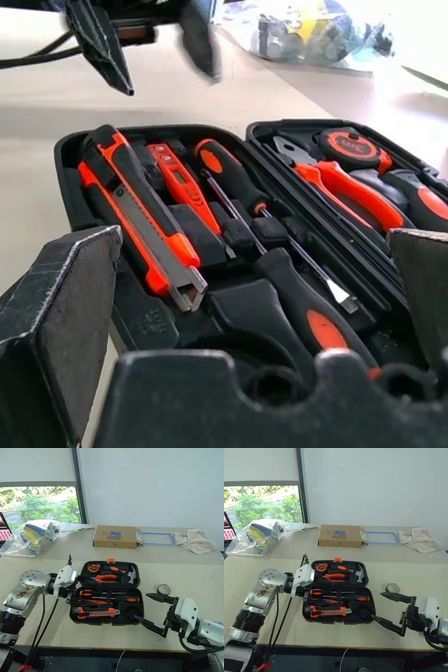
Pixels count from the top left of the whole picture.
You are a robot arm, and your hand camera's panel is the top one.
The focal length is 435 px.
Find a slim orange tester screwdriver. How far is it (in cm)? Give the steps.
Position in the image: (175, 182)
Edge pixels: (174, 198), (197, 184)
Apparent size = sqrt((197 - 174)^2 + (198 - 184)^2) = 27 px
Actual size: about 1.7 cm
Depth = focal length * actual size / apparent size = 435 * 1.7 / 27 = 27.4 cm
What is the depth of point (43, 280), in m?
0.067
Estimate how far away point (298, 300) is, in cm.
21.4
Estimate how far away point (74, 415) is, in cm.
6.7
